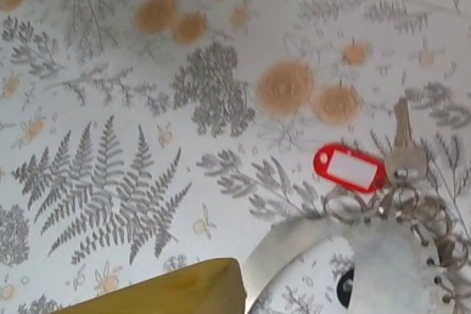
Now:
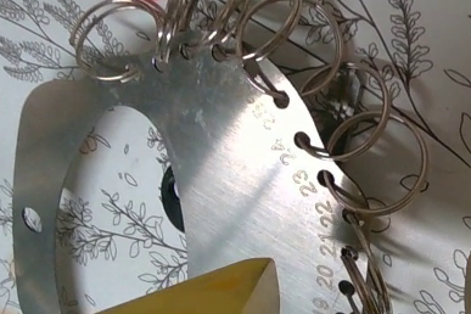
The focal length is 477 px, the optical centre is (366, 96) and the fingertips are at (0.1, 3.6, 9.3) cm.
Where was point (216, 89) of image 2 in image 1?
[394, 235]
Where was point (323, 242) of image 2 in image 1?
[429, 313]
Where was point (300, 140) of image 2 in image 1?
[429, 261]
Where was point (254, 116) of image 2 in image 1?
[410, 248]
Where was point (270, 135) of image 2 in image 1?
[415, 258]
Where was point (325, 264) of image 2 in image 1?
out of view
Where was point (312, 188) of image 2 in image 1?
[430, 284]
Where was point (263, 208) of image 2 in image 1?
[401, 294]
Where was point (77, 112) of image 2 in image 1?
[307, 238]
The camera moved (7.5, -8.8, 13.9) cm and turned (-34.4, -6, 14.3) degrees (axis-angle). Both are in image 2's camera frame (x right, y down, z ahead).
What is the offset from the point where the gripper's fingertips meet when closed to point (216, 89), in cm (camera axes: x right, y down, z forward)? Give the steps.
Match in image 1: (394, 235)
Lens distortion: small
Without the rotation = (394, 235) rotated by (34.4, 6, -14.3) degrees = (444, -76)
Shift in x = 444 - 216 = 228 px
Pixels from centre = 444 - 366 = 78 px
Depth = (focal length · move right - pixels from centre · move ahead) / shift = (477 · 7.5 - 78 · 13.9) / 228 = (3577.5 - 1084.2) / 228 = 2493.3 / 228 = 10.9 cm
Right of the camera = (x - centre x) · depth / focal length = (216 - 366) · 10.9 / 477 = -3.4 cm
Down from the camera = (y - centre y) · depth / focal length = (89 - 96) · 10.9 / 477 = -0.2 cm
Offset = (right, down, depth) - fingertips = (-3.4, -0.2, 10.9) - (0.1, 3.6, 9.3) = (-3.5, -3.8, 1.6) cm
Between the fingers? no
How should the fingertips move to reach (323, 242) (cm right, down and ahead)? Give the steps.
Match in image 1: (429, 313)
Lens distortion: small
Without the rotation = (429, 313) rotated by (34.4, 6, -14.3) degrees = (490, -11)
Shift in y = -11 - 242 = -253 px
Pixels from centre = -11 - 96 = -107 px
Depth = (focal length · move down - pixels from centre · move ahead) / shift = (477 · (-8.8) - (-107) · 13.9) / (-253) = (-4197.6 - (-1487.3)) / (-253) = -2710.3 / (-253) = 10.7 cm
Right of the camera = (x - centre x) · depth / focal length = (323 - 366) · 10.7 / 477 = -1.0 cm
Down from the camera = (y - centre y) · depth / focal length = (242 - 96) · 10.7 / 477 = 3.3 cm
Offset = (right, down, depth) - fingertips = (-1.0, 3.3, 10.7) - (0.1, 3.6, 9.3) = (-1.1, -0.3, 1.4) cm
Between the fingers? maybe
